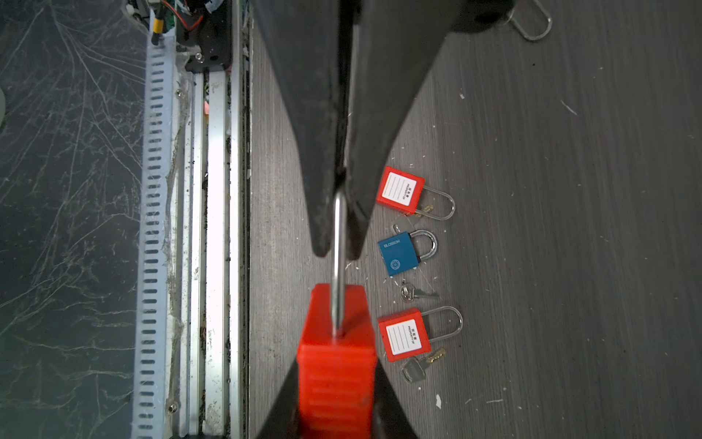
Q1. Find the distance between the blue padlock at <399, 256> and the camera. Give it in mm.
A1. Roughly 265 mm

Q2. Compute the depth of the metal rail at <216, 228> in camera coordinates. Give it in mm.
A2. Roughly 301 mm

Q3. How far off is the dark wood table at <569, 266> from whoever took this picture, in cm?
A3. Roughly 26.3 cm

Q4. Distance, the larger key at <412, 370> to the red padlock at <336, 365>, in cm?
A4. Roughly 24.7 cm

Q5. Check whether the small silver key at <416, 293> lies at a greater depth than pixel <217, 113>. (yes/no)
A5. No

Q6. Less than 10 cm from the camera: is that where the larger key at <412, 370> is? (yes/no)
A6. No

